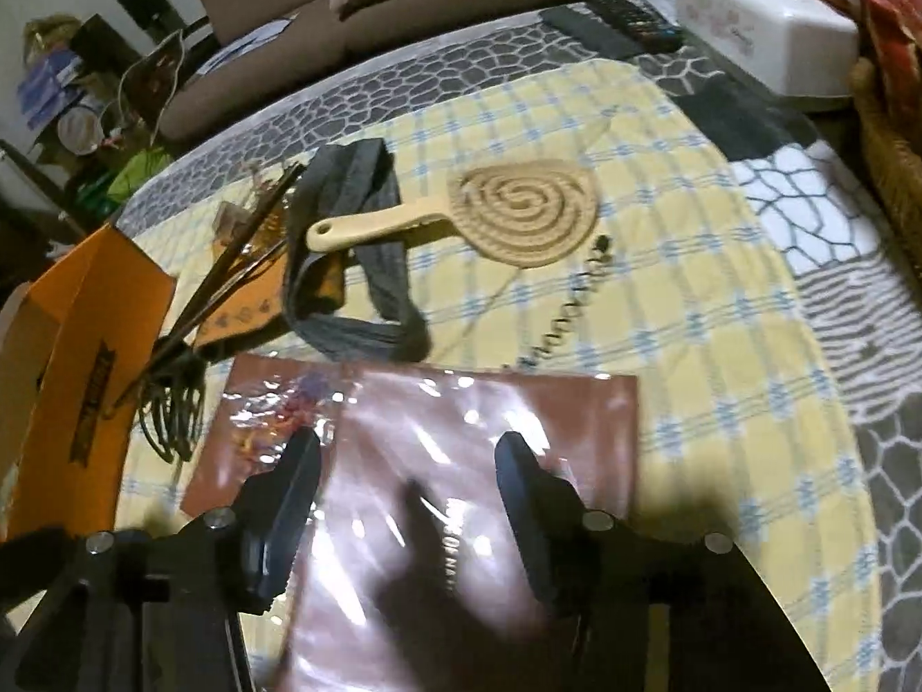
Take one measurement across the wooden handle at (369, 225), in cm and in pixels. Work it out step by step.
Physical size ≈ 9.1 cm
Endpoints: (306, 240), (448, 208)
Size in pixels = √((448 - 306)² + (240 - 208)²) = 146 px
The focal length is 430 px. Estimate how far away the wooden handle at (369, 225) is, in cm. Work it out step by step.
Distance = focal length × physical size / size in pixels = 430 × 9.1 / 146 = 26.8 cm
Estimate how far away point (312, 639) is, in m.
0.149
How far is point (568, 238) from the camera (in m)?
0.221
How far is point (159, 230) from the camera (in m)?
0.468
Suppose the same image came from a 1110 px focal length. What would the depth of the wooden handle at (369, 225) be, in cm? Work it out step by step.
Distance = focal length × physical size / size in pixels = 1110 × 9.1 / 146 = 69.2 cm
